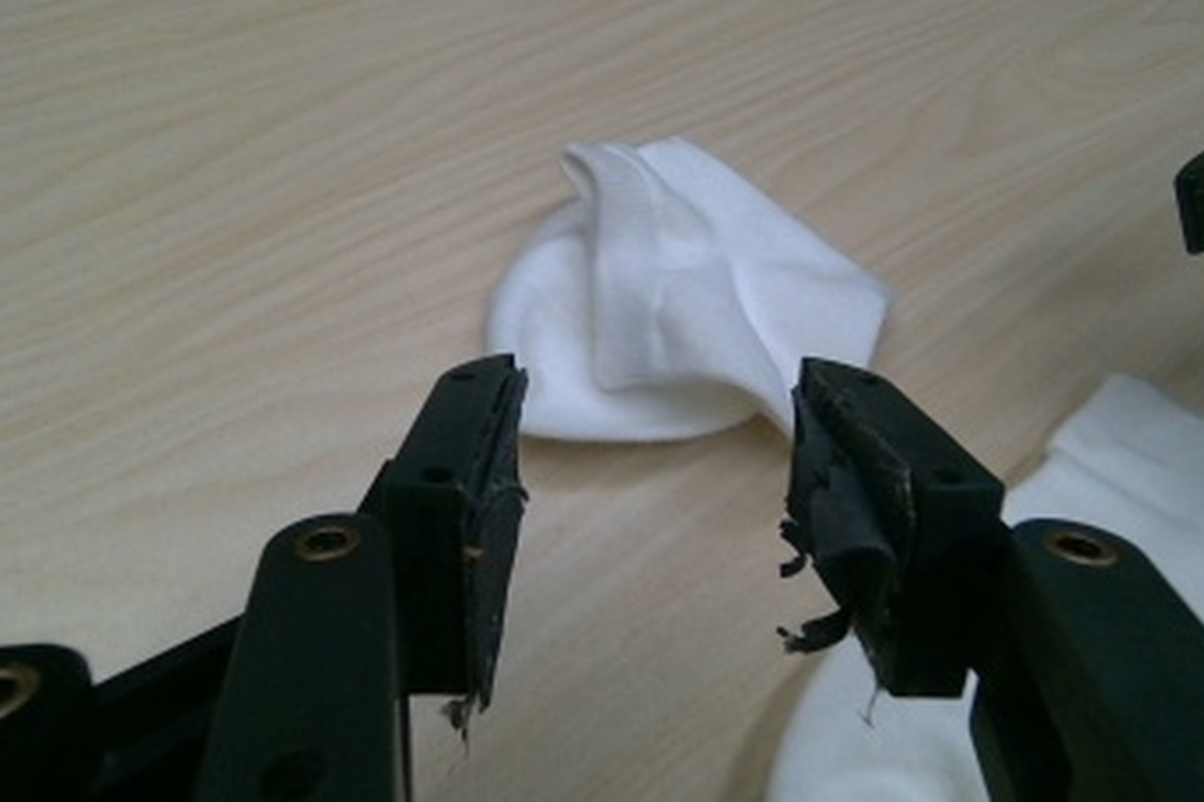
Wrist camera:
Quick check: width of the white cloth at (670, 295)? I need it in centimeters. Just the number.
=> 9.6
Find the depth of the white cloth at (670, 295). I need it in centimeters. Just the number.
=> 17.1
